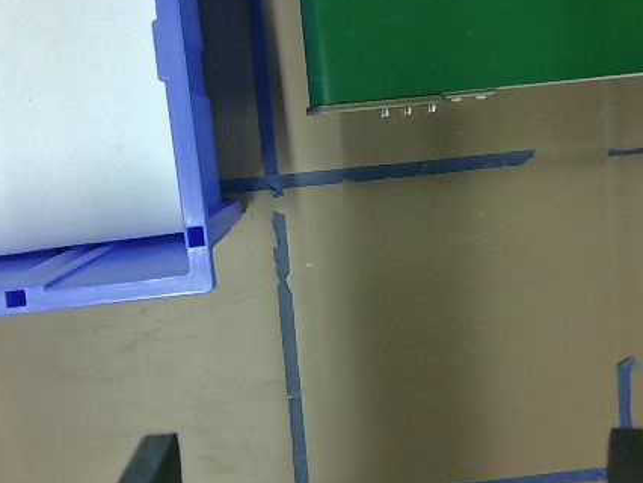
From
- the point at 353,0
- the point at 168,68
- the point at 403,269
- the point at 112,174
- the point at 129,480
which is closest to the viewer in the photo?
the point at 129,480

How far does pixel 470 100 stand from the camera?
0.486m

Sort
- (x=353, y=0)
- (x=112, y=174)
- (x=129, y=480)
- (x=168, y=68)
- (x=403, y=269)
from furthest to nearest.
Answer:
(x=403, y=269) → (x=112, y=174) → (x=353, y=0) → (x=168, y=68) → (x=129, y=480)

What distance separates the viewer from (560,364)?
0.516 meters

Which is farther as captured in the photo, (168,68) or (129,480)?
(168,68)

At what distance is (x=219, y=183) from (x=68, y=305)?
165 mm

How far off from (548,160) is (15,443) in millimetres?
442

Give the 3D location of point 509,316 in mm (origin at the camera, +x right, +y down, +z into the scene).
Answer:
(137, 54, 511)

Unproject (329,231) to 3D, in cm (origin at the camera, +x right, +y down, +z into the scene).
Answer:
(0.6, -0.7, 50.4)

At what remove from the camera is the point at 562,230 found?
50.0 cm

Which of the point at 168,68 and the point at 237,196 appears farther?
the point at 237,196

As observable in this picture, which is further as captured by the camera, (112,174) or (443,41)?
(112,174)

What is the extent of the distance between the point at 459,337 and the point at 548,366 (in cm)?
6.9

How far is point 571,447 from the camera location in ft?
1.724

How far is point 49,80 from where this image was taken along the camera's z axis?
1.488 feet

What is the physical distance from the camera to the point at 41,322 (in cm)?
51.9

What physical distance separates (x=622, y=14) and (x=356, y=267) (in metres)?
0.241

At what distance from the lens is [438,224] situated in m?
0.501

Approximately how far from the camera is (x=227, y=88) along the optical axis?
0.489 metres

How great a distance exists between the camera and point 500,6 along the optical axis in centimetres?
41.1

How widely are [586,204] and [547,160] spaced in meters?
0.043

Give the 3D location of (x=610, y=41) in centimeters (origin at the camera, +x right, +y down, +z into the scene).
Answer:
(17.5, -12.1, 41.4)

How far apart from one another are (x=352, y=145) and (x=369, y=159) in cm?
1.5
